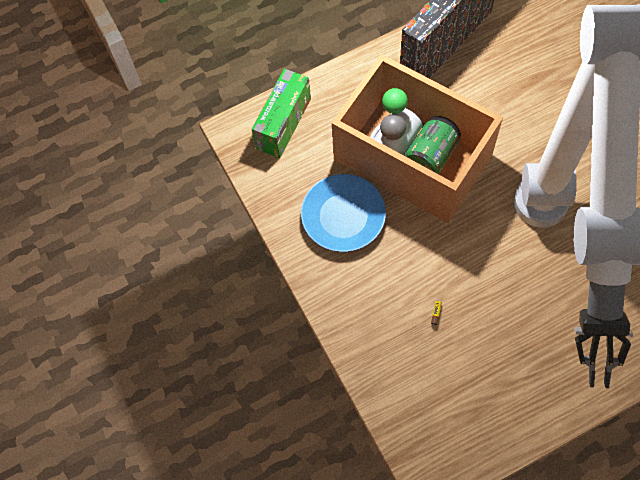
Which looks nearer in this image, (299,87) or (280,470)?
(299,87)

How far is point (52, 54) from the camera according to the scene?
3.333 meters

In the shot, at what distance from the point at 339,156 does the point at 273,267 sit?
3.225 ft

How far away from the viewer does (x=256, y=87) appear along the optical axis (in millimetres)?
3245

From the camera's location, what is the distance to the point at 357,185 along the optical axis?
2052mm

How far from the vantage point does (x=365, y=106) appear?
205.4cm

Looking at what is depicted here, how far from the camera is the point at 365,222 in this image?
203.0cm

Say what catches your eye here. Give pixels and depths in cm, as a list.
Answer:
- jar [434,143]: 199.0 cm
- box [281,113]: 203.9 cm

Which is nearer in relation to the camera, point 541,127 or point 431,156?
point 431,156

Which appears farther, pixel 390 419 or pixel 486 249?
pixel 486 249

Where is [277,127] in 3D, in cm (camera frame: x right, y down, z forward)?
(-9.4, -24.8, 202.6)

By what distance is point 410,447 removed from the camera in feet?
6.052

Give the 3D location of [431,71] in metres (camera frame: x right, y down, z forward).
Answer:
(0.260, -0.393, 2.144)

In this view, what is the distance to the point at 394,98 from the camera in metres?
1.955

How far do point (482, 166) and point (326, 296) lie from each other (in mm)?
452

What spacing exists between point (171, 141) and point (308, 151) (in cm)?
118.3

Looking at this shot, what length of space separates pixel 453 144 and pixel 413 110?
13.9 centimetres

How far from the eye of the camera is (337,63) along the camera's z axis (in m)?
2.193
